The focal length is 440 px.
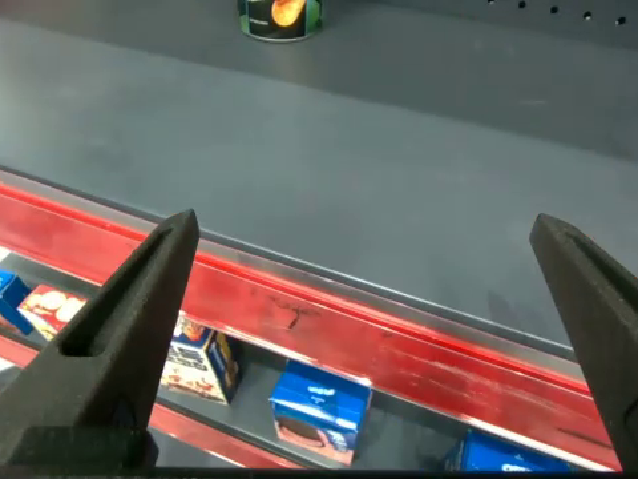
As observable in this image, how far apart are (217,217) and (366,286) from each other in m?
0.08

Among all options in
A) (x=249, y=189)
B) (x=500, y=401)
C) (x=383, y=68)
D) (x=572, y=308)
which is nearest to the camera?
(x=572, y=308)

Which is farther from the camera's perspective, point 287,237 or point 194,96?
point 194,96

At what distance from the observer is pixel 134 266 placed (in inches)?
3.84

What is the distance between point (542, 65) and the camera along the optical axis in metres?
0.29

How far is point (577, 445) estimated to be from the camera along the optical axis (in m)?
0.17

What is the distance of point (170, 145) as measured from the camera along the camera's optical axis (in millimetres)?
257

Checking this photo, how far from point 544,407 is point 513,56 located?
0.793ft

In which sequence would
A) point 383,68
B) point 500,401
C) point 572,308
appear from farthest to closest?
1. point 383,68
2. point 500,401
3. point 572,308

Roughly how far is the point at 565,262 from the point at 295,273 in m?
0.12

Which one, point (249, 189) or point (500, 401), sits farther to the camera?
point (249, 189)

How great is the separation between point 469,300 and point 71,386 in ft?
0.51

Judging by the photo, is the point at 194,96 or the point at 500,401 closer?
the point at 500,401

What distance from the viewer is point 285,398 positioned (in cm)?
42.5

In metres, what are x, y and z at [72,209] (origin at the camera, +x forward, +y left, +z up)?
(0.236, 0.131, 0.016)

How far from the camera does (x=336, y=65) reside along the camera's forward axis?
12.03 inches

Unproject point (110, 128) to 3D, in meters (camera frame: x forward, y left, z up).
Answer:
(0.269, 0.126, 0.067)

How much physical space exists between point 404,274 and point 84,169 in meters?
0.18

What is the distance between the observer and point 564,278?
4.09 inches

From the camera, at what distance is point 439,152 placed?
0.24 meters

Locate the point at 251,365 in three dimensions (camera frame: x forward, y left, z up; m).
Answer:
(0.565, 0.086, -0.162)

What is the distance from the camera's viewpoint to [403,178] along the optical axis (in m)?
0.23

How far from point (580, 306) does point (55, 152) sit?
27.2cm
